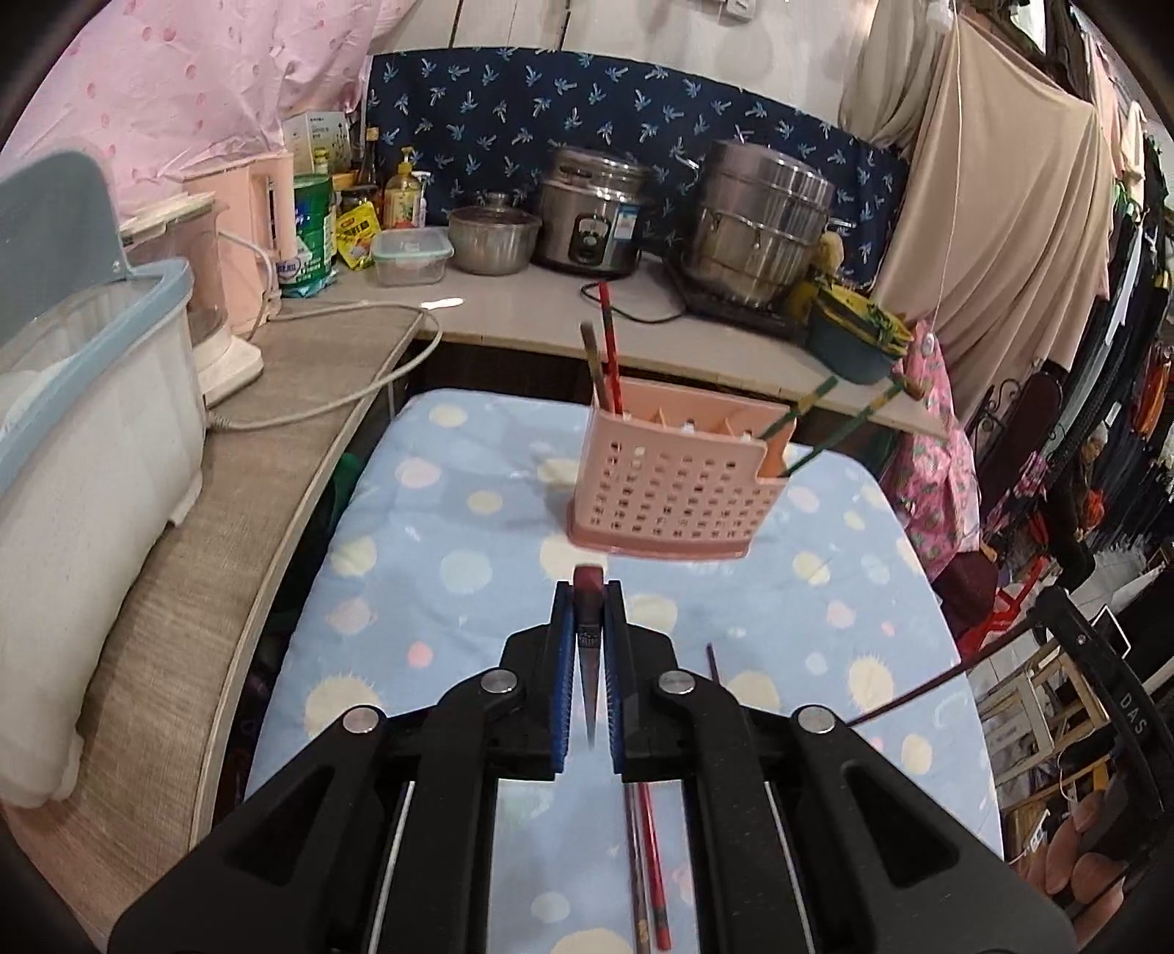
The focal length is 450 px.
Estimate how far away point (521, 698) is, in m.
0.073
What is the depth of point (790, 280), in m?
0.786
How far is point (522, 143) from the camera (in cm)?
87.7
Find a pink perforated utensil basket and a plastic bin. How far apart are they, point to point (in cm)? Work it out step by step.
Pink perforated utensil basket: at (662, 492), depth: about 36.6 cm
Plastic bin: at (409, 256), depth: about 64.9 cm
Difference across the image: about 52.2 cm
Depth difference = 64.9 - 36.6 = 28.3 cm
Straight-line distance = sqrt(difference across the image^2 + depth difference^2) = sqrt(52.2^2 + 28.3^2) = 59.4 cm
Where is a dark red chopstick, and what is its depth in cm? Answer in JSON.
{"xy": [642, 789], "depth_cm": 25.7}
